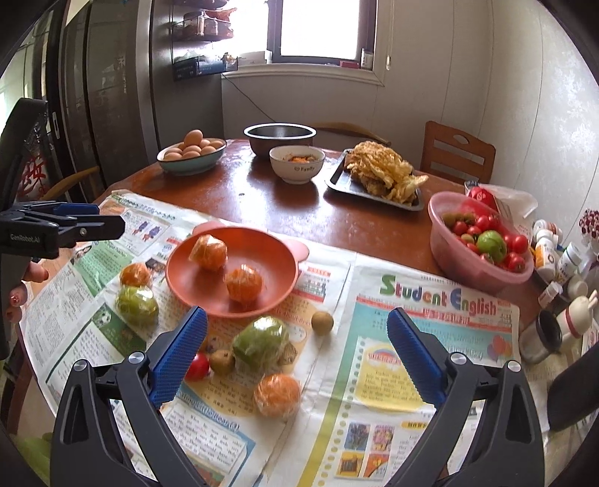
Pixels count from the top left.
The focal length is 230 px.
How far is the red tomato near (198, 366) from where the picture was taken? Tell me briefly.
166 millimeters, roughly.

What's the as-the-crow-flies distance from the wrapped green fruit near (136, 304) to the red tomato near (198, 366)? Answer in a sentence.
They're about 92 millimeters apart.

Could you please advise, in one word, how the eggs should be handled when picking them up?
Gently

How far into the scene is the spot at pixel (372, 350), counting from the camera? Tell me briefly.
Somewhere near 206 millimeters.

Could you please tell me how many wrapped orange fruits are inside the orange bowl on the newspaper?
There are two wrapped orange fruits in the bowl.

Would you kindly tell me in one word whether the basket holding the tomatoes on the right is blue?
Pink

Judge whether the orange plate near (187, 277) lies more than 150 millimeters away from the camera.
yes

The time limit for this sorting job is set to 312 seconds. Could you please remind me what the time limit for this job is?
312 seconds

